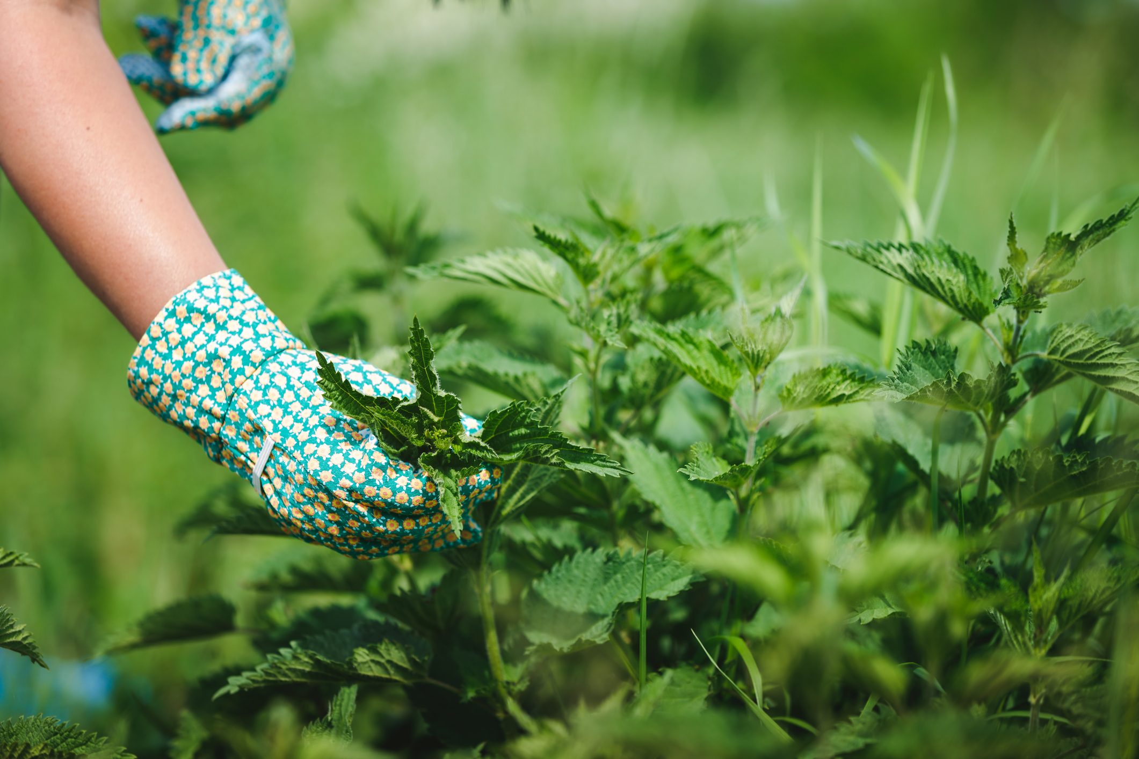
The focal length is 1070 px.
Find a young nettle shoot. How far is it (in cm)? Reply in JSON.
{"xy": [447, 431], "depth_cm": 46.7}
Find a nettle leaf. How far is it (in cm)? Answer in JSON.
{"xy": [342, 659], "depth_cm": 54.6}
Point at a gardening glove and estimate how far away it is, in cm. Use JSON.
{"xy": [292, 423], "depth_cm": 49.5}
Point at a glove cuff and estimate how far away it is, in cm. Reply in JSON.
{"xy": [204, 355], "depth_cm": 51.2}
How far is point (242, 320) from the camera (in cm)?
52.0
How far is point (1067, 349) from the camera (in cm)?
49.7
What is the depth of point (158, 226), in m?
0.524
